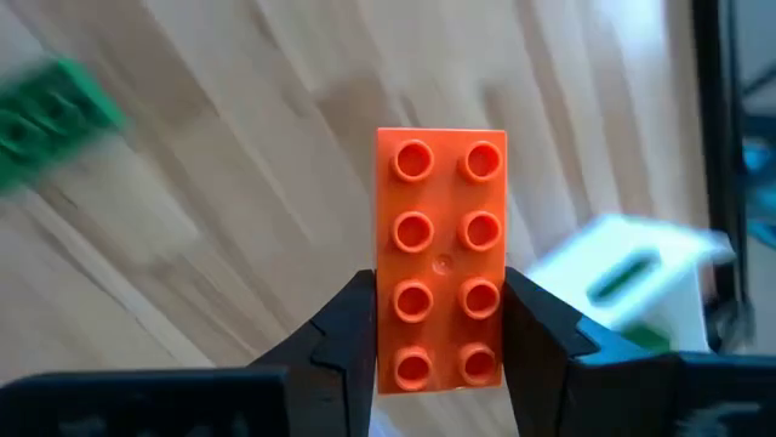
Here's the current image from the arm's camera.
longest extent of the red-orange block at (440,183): 61 millimeters
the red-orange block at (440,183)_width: 31 millimeters
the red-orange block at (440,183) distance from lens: 93 millimeters
